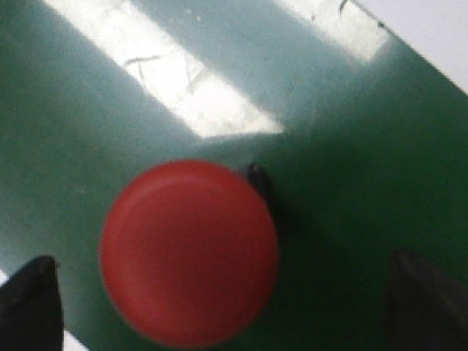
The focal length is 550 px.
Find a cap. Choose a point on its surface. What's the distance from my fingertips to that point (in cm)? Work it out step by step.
Where the fingertips would meet: pixel (236, 297), depth ≈ 11.7 cm
Cap: pixel (189, 253), depth ≈ 10.8 cm
Ahead = object depth - fingertip depth = 10.8 - 11.7 = -0.9 cm
Right of the fingertips ≈ -0.9 cm
Down from the fingertips ≈ -1.1 cm
Total distance = sqrt(ahead^2 + right^2 + down^2) = sqrt((-0.9)^2 + (-0.9)^2 + (-1.1)^2) = 1.7 cm
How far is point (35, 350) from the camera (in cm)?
10.0
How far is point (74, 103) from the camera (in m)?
0.196
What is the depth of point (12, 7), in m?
0.198
